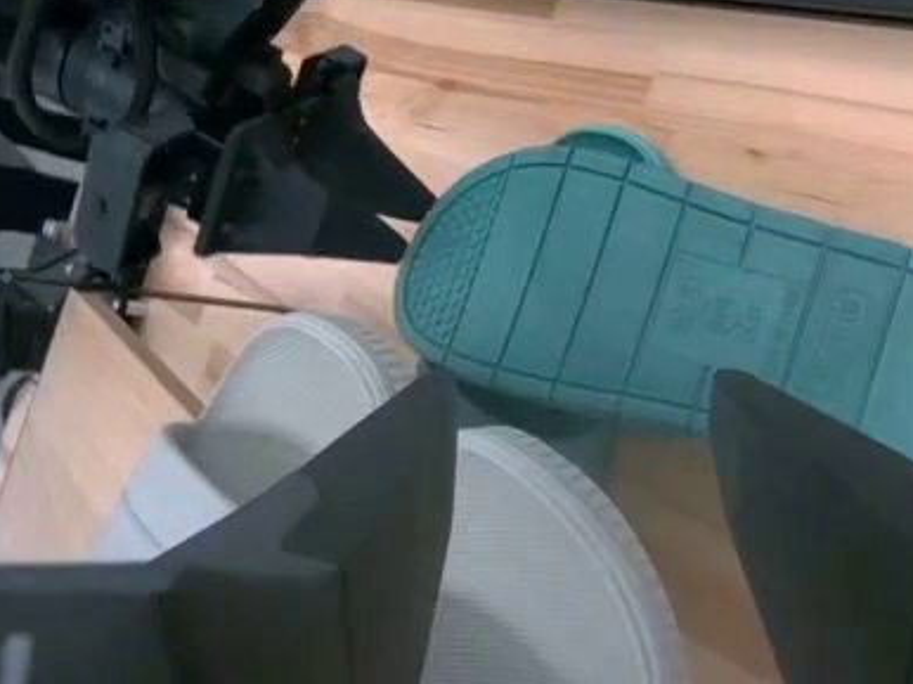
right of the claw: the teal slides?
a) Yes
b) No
a
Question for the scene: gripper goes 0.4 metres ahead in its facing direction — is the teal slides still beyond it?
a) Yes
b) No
b
